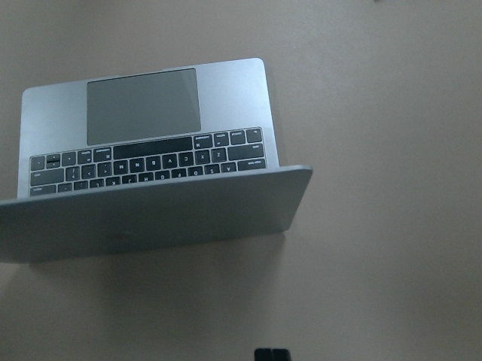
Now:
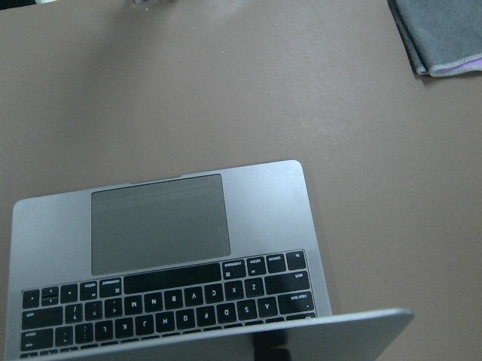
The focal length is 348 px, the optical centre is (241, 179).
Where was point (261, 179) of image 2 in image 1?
[229, 73]
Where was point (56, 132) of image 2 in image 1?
[57, 36]
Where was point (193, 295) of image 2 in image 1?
[169, 161]
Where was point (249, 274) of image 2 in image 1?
[215, 145]
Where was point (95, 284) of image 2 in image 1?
[90, 152]
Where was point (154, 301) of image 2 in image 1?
[137, 164]
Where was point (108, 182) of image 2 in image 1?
[101, 76]
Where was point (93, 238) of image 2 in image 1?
[88, 118]
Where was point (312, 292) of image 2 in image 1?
[265, 159]
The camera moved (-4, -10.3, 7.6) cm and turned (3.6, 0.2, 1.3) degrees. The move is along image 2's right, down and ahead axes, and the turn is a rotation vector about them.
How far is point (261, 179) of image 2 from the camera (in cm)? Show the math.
In image 1: (229, 73)
Lens distortion: small
Corrected for the turn = (229, 73) rotated by (-3.6, -0.2, -1.3) degrees = (226, 97)
Shift in y = 97 - 179 = -82 px
Pixels from centre = 97 - 179 = -82 px
Depth = (focal length * move down - pixels from centre * move ahead) / shift = (348 * (-10.3) - (-82) * 7.6) / (-82) = (-3584.4 - (-623.2)) / (-82) = -2961.2 / (-82) = 36.1 cm
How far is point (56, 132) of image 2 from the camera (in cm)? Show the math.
In image 1: (57, 36)
Lens distortion: small
Corrected for the turn = (57, 36) rotated by (-3.6, -0.2, -1.3) degrees = (57, 65)
Shift in y = 65 - 132 = -67 px
Pixels from centre = 65 - 179 = -114 px
Depth = (focal length * move down - pixels from centre * move ahead) / shift = (348 * (-10.3) - (-114) * 7.6) / (-67) = (-3584.4 - (-866.4)) / (-67) = -2718 / (-67) = 40.6 cm
